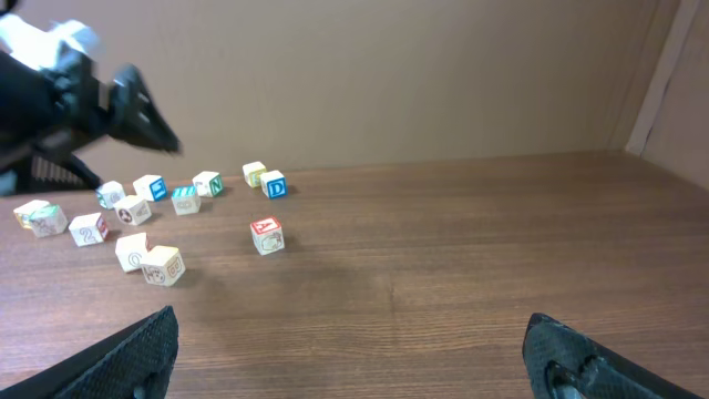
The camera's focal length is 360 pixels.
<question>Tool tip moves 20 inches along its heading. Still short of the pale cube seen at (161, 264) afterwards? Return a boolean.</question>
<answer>False</answer>
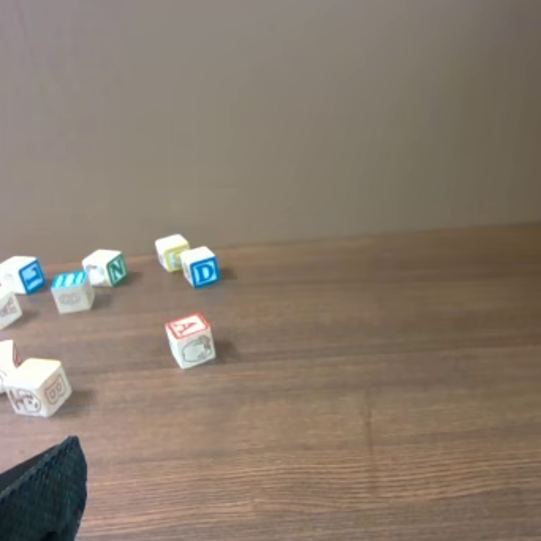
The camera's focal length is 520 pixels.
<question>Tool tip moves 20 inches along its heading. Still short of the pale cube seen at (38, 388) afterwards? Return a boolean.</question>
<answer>False</answer>
